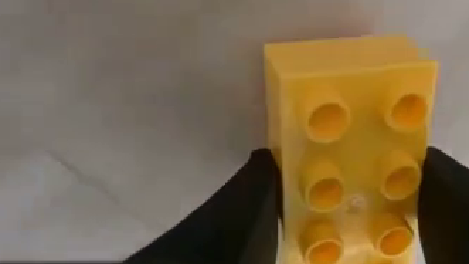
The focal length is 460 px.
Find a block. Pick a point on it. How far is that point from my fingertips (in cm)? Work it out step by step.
Where the fingertips would meet: at (337, 169), depth ≈ 10.9 cm
Block: at (347, 85), depth ≈ 8.8 cm
Ahead = object depth − fingertip depth = 8.8 − 10.9 = -2.1 cm
Right of the fingertips ≈ 0.0 cm
Down from the fingertips ≈ -2.0 cm
Straight-line distance = √(ahead² + right² + down²) = √((-2.1)² + 0.0² + (-2.0)²) = 2.9 cm
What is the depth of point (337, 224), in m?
0.10
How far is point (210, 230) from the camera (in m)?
0.07
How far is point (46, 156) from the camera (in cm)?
9.6
